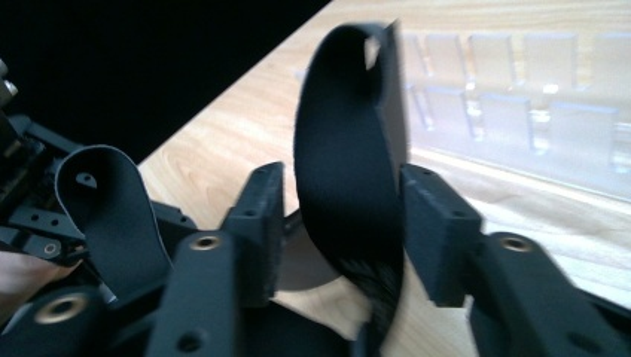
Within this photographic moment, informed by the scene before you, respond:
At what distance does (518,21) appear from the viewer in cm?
34.9

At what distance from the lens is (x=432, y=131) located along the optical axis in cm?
26.0

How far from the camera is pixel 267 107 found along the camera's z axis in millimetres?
457

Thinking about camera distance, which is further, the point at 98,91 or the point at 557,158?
the point at 98,91

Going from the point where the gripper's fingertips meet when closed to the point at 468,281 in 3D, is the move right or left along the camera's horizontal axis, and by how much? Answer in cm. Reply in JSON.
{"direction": "right", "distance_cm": 2.6}

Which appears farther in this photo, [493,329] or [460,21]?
[460,21]

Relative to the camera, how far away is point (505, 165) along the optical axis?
23.6 centimetres

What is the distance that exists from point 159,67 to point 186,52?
2.57 inches

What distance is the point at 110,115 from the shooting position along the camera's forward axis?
0.68 meters

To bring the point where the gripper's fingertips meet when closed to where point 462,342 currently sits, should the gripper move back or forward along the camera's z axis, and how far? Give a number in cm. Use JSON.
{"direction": "forward", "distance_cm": 6.7}

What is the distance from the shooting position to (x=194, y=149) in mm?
466

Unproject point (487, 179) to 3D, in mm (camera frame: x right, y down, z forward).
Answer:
(127, 1, 237)

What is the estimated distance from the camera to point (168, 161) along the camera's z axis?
1.555 ft

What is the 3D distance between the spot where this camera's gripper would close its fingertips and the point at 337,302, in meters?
0.14

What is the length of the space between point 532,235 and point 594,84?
119 millimetres

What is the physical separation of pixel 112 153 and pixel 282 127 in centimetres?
28.2

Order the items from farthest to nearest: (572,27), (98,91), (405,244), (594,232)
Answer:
(98,91) > (572,27) > (594,232) > (405,244)

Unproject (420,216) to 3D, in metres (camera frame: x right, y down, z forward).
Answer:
(0.029, 0.010, 0.087)

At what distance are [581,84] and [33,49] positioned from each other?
2.613ft

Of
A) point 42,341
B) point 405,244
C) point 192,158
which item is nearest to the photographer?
point 42,341

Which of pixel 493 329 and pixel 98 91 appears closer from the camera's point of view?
pixel 493 329

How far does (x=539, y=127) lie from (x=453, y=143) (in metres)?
0.07

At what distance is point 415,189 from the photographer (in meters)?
0.09

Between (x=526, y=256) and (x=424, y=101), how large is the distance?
190mm

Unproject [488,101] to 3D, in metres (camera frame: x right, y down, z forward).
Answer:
(0.108, -0.047, 0.199)

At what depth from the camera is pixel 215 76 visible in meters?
0.75

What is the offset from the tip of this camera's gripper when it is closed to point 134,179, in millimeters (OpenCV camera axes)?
(-82, -6, 18)
